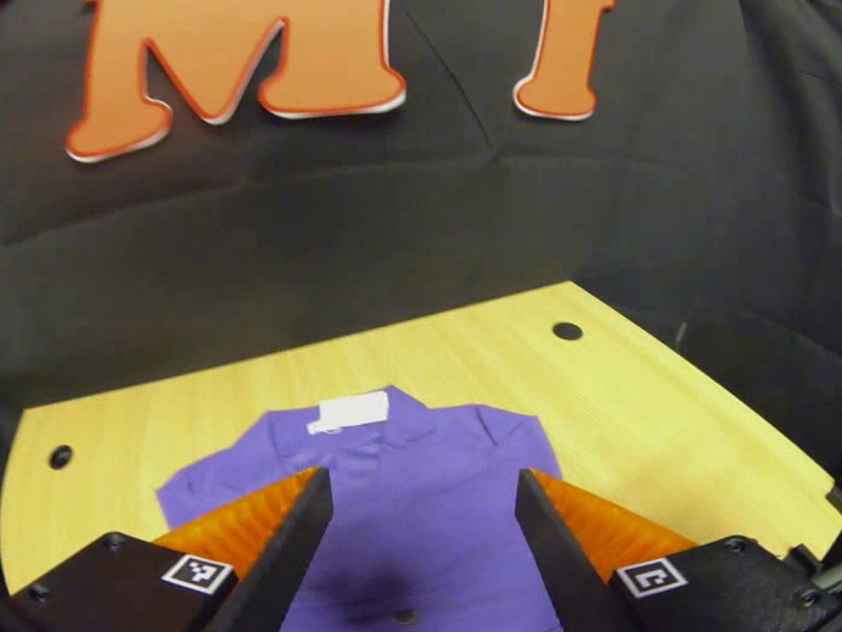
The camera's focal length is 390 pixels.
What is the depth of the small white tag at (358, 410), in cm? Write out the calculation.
Physical span ~ 9.4 cm
Opposite edges: (319, 417), (388, 405)
Apparent span = sqrt((388 - 319)**2 + (417 - 405)**2) = 70 px
Depth = focal length * physical span / apparent span = 390 * 9.4 / 70 = 52.4 cm
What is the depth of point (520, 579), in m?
0.298
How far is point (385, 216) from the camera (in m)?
0.479
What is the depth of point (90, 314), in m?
0.395
